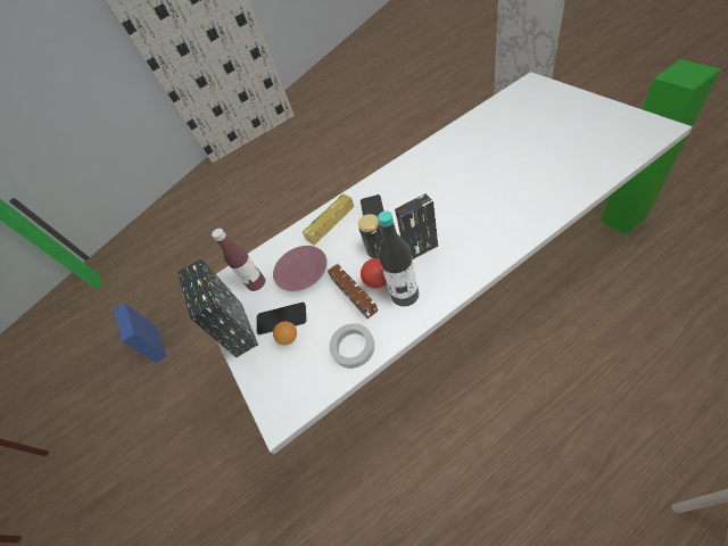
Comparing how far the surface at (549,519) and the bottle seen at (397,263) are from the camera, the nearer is the bottle seen at (397,263).
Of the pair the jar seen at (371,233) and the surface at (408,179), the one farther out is the surface at (408,179).
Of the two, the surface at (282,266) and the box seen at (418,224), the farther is the surface at (282,266).
